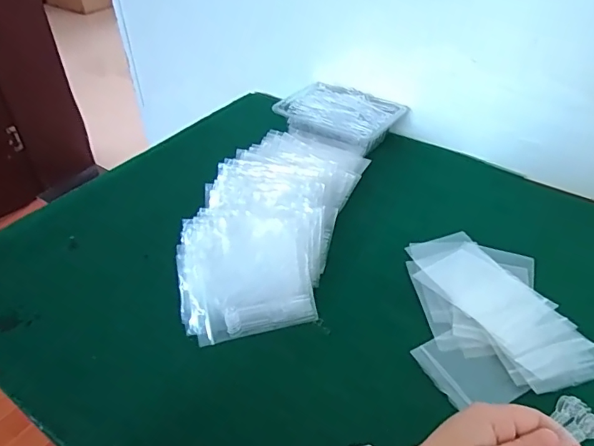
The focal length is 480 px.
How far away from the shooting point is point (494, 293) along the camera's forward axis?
0.49m

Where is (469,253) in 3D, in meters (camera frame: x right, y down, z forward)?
(0.199, 0.035, 0.552)

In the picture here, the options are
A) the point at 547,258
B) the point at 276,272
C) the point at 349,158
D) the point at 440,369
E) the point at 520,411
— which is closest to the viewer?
the point at 520,411

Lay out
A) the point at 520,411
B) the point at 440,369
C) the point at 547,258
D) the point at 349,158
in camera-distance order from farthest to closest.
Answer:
1. the point at 547,258
2. the point at 349,158
3. the point at 440,369
4. the point at 520,411

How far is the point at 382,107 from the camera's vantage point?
72.0 centimetres

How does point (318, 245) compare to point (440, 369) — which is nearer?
point (440, 369)

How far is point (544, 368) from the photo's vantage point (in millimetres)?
425

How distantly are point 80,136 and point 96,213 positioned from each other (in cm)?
142.4

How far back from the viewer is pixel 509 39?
812 mm

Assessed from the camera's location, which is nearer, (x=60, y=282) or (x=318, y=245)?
(x=318, y=245)

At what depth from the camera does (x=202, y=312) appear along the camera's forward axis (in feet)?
1.54

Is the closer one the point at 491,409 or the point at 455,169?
the point at 491,409

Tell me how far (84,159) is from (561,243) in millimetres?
1783

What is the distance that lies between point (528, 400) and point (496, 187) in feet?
1.80

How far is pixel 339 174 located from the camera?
582 millimetres

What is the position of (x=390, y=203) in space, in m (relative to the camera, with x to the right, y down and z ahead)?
(0.176, -0.037, 0.905)

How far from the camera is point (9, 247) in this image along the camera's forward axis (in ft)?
1.88

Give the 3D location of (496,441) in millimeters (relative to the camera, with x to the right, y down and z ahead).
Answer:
(131, 144, 314)

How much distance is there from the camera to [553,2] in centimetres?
77.0

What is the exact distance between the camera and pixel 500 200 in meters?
0.89

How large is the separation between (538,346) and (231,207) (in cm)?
32.9

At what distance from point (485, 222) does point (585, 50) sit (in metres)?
0.33

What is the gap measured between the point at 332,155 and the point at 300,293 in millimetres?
210
